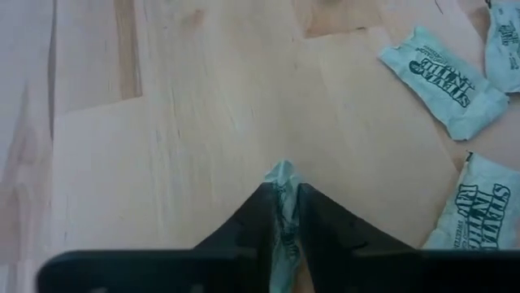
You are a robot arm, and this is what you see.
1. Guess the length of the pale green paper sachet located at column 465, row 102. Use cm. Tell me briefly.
Looks like 5 centimeters.
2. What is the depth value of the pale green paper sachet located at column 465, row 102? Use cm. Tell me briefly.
Approximately 12 centimeters.
